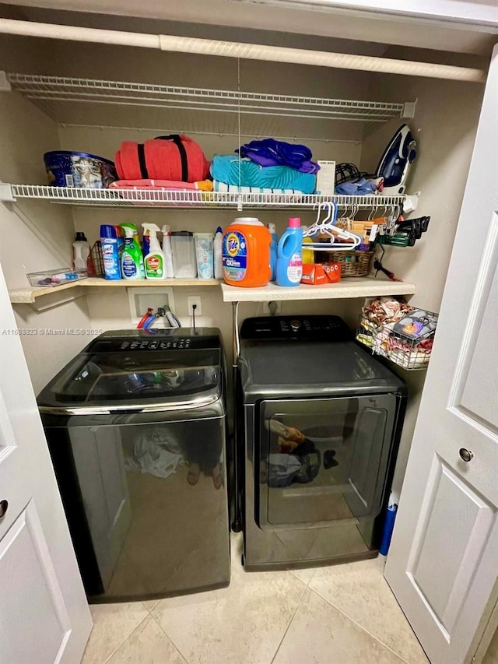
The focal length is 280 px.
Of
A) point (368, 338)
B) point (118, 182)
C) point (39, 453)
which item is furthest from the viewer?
point (368, 338)

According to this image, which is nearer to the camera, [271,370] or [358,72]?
[271,370]

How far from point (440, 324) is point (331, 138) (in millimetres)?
1201

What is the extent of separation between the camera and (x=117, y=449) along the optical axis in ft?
3.39

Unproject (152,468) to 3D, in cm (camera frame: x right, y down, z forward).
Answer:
(-37, 52, 108)

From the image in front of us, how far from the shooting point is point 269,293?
1099mm

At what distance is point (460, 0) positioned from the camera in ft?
2.25

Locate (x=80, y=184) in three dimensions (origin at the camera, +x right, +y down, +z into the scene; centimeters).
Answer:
(-65, -57, 110)

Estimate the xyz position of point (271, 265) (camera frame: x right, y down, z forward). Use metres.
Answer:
(0.10, -0.30, 1.27)

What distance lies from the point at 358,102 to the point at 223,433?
1.39 metres

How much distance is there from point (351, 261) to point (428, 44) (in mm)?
765

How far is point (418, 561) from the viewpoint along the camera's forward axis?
1144mm

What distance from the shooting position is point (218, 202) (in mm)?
1159

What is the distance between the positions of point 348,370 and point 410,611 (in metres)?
1.03

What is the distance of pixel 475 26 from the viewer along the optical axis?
721 mm

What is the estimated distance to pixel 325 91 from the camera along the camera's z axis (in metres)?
1.49

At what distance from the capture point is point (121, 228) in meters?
1.41

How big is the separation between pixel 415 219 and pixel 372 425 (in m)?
0.88

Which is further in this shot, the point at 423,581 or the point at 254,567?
the point at 254,567

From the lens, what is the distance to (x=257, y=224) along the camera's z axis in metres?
1.15

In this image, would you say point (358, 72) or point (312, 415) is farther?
point (358, 72)

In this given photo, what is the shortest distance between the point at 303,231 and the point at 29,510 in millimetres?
1346

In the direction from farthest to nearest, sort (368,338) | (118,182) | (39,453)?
1. (368,338)
2. (118,182)
3. (39,453)
